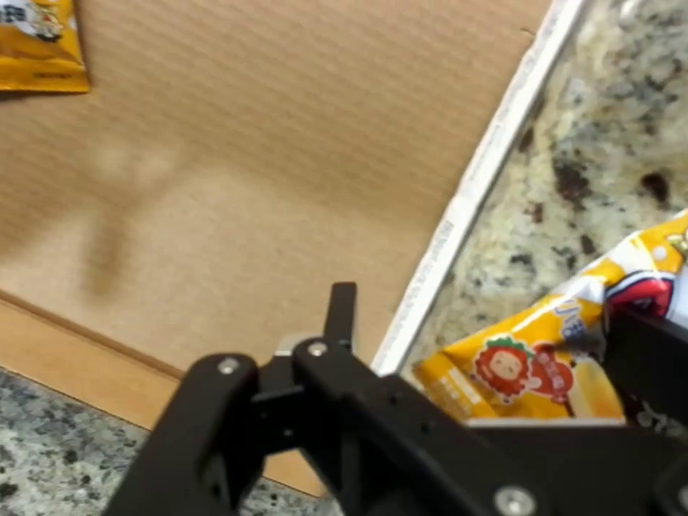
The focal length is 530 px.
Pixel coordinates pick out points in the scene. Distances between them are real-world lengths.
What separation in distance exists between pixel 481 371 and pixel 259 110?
0.569 ft

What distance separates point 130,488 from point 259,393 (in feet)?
0.11

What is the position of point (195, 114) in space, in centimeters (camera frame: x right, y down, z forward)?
(-7.1, -7.0, 26.2)

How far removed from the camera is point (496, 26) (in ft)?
0.80

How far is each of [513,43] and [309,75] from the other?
9.8 centimetres

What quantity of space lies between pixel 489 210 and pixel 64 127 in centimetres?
21.6

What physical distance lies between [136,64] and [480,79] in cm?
16.4

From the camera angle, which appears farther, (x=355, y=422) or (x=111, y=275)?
(x=111, y=275)

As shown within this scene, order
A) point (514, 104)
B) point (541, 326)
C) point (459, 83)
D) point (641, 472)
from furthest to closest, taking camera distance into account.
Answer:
1. point (459, 83)
2. point (514, 104)
3. point (541, 326)
4. point (641, 472)

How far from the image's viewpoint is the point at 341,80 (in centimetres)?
25.3

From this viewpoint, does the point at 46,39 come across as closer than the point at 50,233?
Yes

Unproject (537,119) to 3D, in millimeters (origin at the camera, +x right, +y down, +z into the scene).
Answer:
(58, -41, 153)

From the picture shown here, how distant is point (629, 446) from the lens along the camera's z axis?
88 millimetres

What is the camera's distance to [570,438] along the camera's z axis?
0.09 meters

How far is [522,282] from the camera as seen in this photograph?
0.485ft

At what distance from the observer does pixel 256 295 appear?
0.894ft

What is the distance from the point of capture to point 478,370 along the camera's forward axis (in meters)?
0.14

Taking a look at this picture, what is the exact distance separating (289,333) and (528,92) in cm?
16.2

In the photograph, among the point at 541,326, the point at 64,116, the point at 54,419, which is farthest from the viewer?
the point at 54,419

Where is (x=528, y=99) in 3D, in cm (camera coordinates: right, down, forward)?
(7.7, -6.6, 21.3)

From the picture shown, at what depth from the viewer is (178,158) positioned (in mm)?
266

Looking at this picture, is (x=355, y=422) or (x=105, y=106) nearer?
(x=355, y=422)

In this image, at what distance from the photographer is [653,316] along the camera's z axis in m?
0.13
